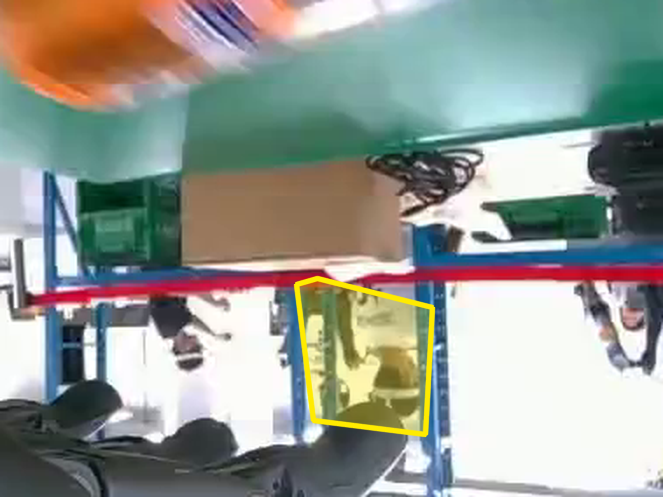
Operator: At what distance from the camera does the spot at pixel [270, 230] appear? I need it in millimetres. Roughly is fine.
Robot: 867mm
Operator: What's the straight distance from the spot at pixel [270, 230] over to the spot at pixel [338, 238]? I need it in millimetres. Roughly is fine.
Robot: 80mm
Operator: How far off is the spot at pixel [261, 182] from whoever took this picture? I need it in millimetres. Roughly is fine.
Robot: 871mm
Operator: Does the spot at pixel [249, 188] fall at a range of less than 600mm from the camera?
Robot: no
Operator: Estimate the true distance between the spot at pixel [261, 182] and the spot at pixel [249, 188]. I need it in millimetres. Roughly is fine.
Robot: 16mm
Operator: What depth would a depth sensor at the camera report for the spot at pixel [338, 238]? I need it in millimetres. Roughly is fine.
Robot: 846mm
